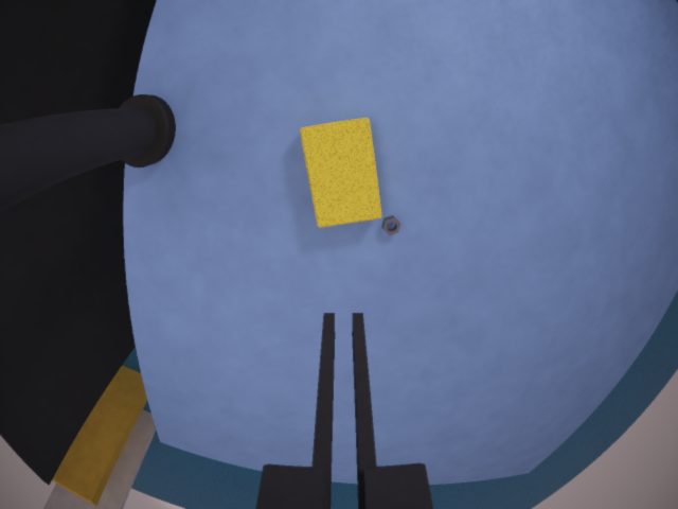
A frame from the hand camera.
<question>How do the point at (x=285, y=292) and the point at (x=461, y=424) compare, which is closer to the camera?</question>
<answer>point at (x=285, y=292)</answer>
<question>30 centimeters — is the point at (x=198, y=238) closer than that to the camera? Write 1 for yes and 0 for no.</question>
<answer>0</answer>
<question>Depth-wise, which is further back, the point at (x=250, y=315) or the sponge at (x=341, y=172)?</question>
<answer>point at (x=250, y=315)</answer>
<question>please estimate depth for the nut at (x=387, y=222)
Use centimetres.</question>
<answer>35.0</answer>
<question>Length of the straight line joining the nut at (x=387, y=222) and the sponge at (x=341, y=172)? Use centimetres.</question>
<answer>8.2</answer>
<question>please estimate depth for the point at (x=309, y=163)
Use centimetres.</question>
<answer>30.5</answer>
